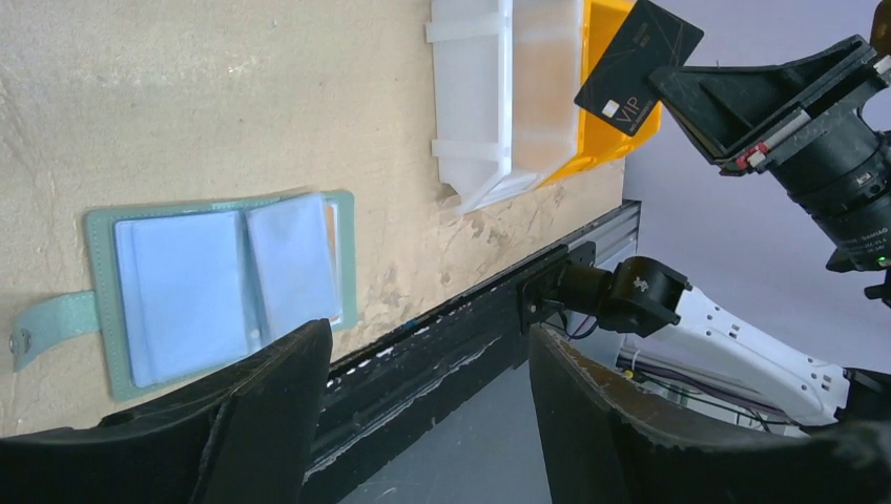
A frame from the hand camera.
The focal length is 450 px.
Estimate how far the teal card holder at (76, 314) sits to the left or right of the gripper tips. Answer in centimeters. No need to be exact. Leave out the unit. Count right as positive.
-18
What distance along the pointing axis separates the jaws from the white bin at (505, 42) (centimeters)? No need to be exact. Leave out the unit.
24
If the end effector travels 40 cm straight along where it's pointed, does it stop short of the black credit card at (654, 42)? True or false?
false
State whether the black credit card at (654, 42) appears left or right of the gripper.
right
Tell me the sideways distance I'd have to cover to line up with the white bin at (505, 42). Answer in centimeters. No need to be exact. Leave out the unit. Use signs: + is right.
+5
